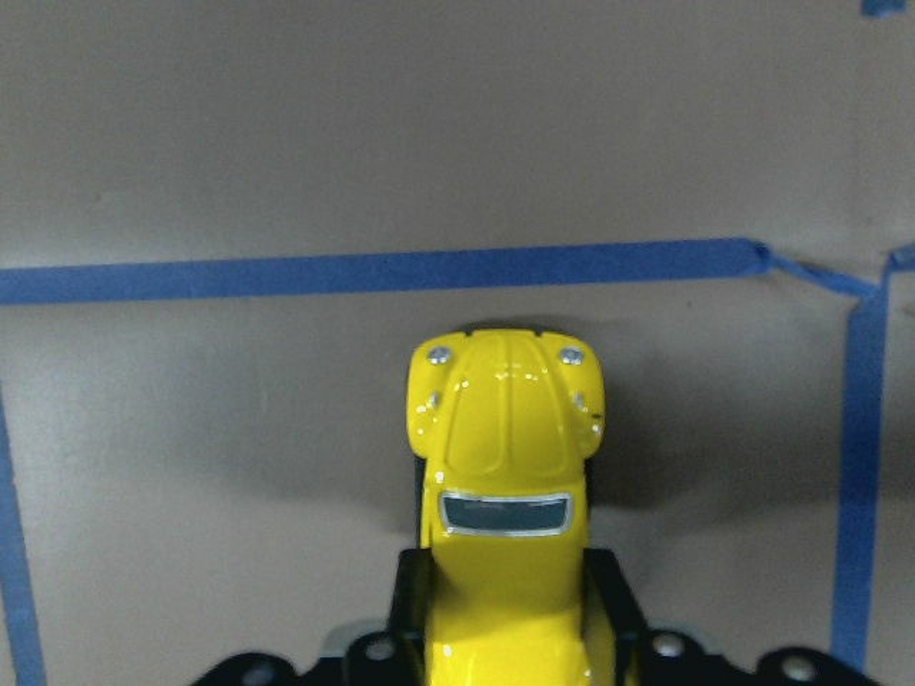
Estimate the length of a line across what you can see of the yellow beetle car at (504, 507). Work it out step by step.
Real size ≈ 3.9 cm
Edges: (421, 511), (586, 505)
Apparent size = √((586 − 421)² + (511 − 505)²) = 165 px
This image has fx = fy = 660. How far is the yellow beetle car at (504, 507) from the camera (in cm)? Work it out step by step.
Distance from the camera = focal length × real size ÷ apparent size = 660 × 3.9 ÷ 165 = 15.6 cm
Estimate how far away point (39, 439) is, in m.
0.19
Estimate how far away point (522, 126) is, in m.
0.17
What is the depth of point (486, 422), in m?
0.16
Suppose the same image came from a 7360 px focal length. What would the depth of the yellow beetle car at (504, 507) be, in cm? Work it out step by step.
Distance from the camera = focal length × real size ÷ apparent size = 7360 × 3.9 ÷ 165 = 174.0 cm
